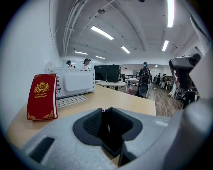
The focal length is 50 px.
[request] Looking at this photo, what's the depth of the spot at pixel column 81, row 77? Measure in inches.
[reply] 16.2 in.
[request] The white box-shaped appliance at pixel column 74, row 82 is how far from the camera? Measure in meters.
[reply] 0.381 m.
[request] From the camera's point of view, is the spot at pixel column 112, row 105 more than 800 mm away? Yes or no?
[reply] No.
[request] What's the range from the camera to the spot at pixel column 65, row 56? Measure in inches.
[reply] 144.8 in.
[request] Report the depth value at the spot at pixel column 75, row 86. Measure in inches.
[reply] 15.2 in.
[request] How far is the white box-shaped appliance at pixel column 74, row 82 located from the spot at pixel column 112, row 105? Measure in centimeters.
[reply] 35.3 cm.
